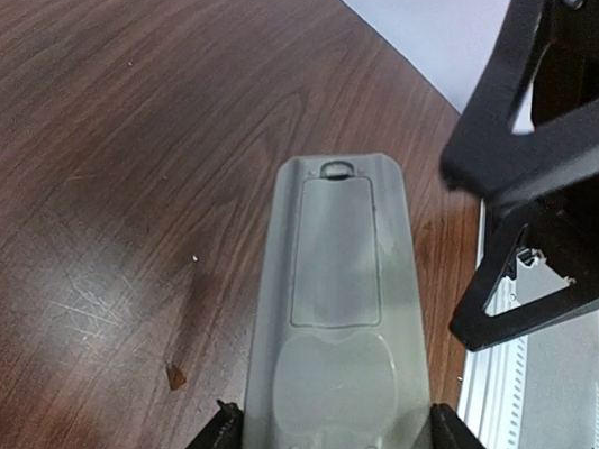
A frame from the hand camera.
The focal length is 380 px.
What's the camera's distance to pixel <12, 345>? 15.5 centimetres
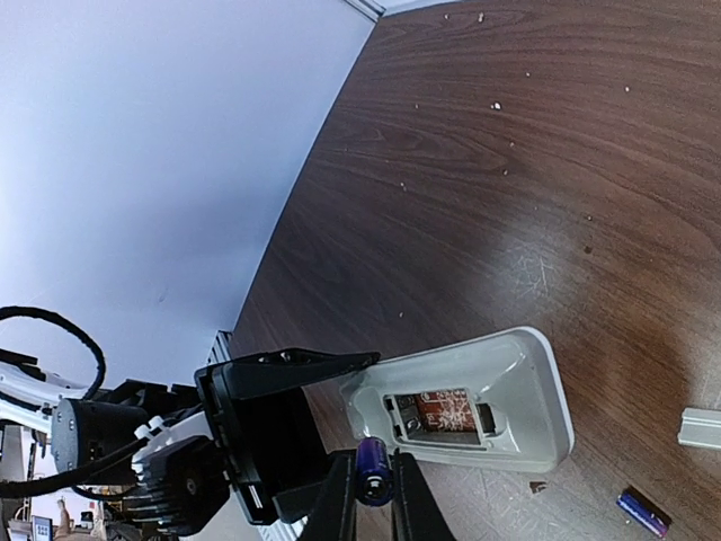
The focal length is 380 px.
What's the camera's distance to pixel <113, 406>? 19.8 centimetres
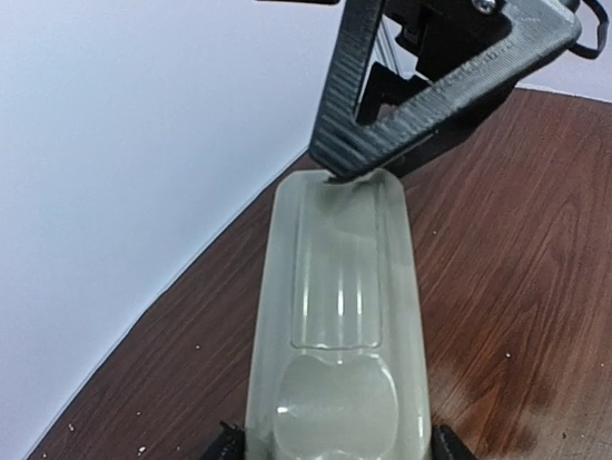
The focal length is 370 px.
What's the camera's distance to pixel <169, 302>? 49.0 centimetres
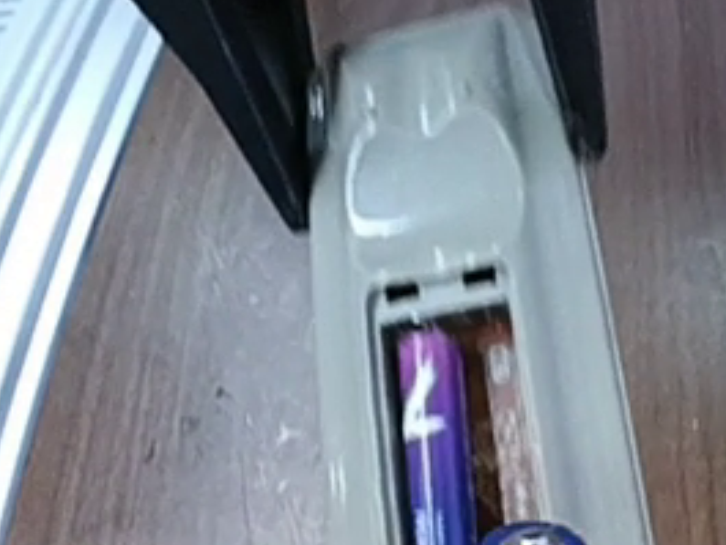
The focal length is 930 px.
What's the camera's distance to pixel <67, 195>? 38.1 centimetres
